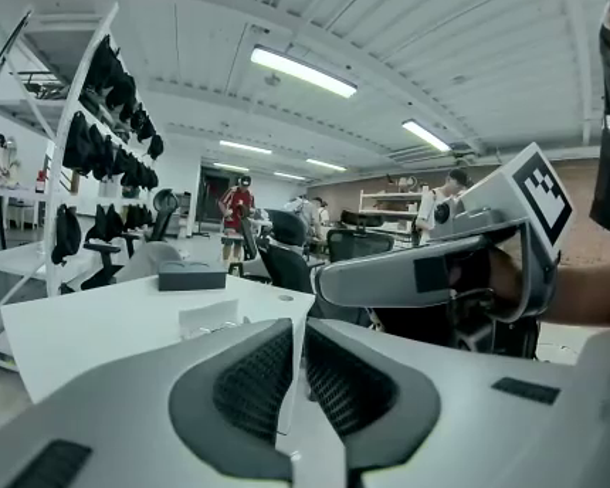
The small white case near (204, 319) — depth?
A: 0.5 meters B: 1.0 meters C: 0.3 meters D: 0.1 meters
A: 0.5 meters
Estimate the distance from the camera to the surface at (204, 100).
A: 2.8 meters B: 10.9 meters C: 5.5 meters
A: 2.8 meters
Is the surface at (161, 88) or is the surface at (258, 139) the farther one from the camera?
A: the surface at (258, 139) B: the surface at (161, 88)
A: the surface at (258, 139)
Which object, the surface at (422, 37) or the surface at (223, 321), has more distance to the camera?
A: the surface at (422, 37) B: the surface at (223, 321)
A: the surface at (422, 37)
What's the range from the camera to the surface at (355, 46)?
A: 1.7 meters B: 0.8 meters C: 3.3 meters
A: 1.7 meters
